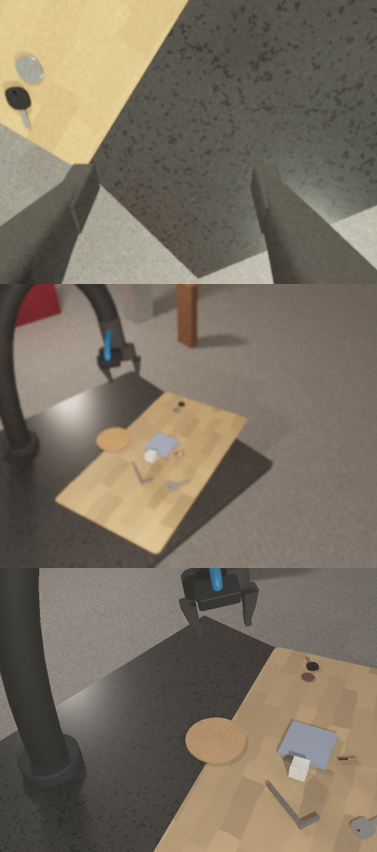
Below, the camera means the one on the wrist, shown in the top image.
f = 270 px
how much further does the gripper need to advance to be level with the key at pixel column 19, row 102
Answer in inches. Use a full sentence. In the pointing direction, the distance still to close between the jaws and the key at pixel column 19, row 102 is 4.9 in.
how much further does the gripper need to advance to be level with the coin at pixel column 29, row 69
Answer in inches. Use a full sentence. In the pointing direction, the distance still to close between the jaws and the coin at pixel column 29, row 69 is 5.0 in.
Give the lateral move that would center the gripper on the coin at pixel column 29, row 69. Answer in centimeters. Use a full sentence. The left/right displacement of the coin at pixel column 29, row 69 relative to the tool tip is 13.0 cm left.
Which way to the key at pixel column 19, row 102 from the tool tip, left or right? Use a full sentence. To line up with the key at pixel column 19, row 102, the gripper must shift left.
